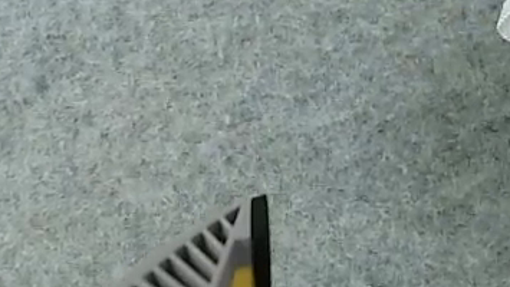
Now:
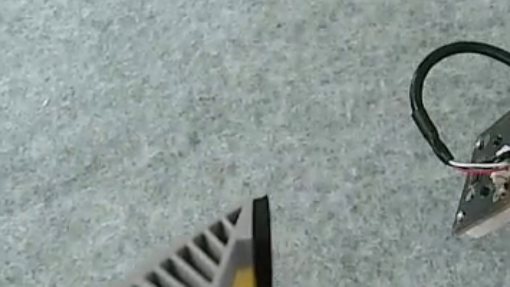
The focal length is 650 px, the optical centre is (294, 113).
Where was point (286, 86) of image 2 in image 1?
[149, 21]
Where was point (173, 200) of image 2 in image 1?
[18, 156]
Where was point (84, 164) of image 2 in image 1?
out of view
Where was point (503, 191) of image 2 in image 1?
moved
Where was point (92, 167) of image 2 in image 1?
out of view
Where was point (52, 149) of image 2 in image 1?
out of view
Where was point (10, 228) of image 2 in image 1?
out of view
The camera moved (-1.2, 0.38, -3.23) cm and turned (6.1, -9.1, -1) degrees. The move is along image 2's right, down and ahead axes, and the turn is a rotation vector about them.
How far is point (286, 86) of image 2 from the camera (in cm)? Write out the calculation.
Same point in image 1: (149, 21)
Lens distortion: small
With the camera's turn undone = (149, 21) rotated by (-6.1, 9.1, 1) degrees = (256, 91)
Shift in x = 256 − 286 = -30 px
Pixels from centre = 256 − 294 = -38 px
Depth = (focal length × move right − pixels from centre × move ahead) ÷ shift = (650 × (-1.2) − (-38) × (-3.23)) ÷ (-30) = (-780 − 122.74) ÷ (-30) = -902.74 ÷ (-30) = 30.1 cm
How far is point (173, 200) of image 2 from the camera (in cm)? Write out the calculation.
Same point in image 1: (18, 156)
Lens distortion: small
With the camera's turn undone = (18, 156) rotated by (-6.1, 9.1, 1) degrees = (129, 219)
Shift in x = 129 − 173 = -44 px
Pixels from centre = 129 − 294 = -165 px
Depth = (focal length × move right − pixels from centre × move ahead) ÷ shift = (650 × (-1.2) − (-165) × (-3.23)) ÷ (-44) = (-780 − 532.95) ÷ (-44) = -1312.95 ÷ (-44) = 29.8 cm
